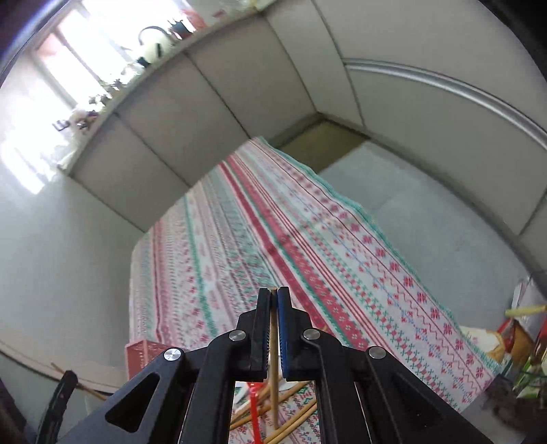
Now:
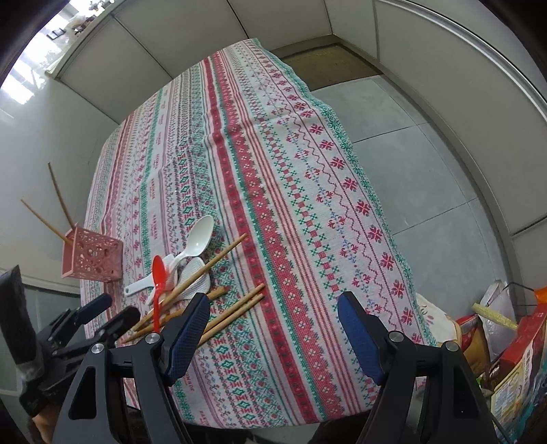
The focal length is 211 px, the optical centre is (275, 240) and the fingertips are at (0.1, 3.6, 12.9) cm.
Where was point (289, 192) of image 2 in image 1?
[350, 287]
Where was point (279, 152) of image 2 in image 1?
[331, 255]
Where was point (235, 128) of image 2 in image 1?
[285, 238]
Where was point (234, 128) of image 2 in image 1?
[283, 238]
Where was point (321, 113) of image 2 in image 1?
[354, 211]
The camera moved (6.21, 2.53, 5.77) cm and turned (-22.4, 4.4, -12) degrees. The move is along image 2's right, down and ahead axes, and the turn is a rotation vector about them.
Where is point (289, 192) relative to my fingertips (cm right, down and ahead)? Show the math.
Same point in image 1: (350, 287)
Lens distortion: too large to triangulate
Depth: about 22.7 cm
Right of the camera = (x - centre x) * depth / focal length = (289 - 275) * 22.7 / 211 = 1.5 cm
Down from the camera = (y - centre y) * depth / focal length = (192 - 240) * 22.7 / 211 = -5.2 cm
Offset = (right, down, depth) - fingertips = (1.5, -5.2, 22.7) - (0.1, 3.6, 12.9) = (1.4, -8.8, 9.8) cm
Would the fingertips close on that exact spot? no
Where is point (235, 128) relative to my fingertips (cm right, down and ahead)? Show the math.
Same point in image 1: (285, 238)
Lens distortion: too large to triangulate
Depth: about 27.1 cm
Right of the camera: about -5.7 cm
Down from the camera: about -16.2 cm
Offset = (right, down, depth) - fingertips = (-5.7, -16.2, 27.1) - (0.1, 3.6, 12.9) = (-5.8, -19.8, 14.2) cm
Would the fingertips close on that exact spot? no
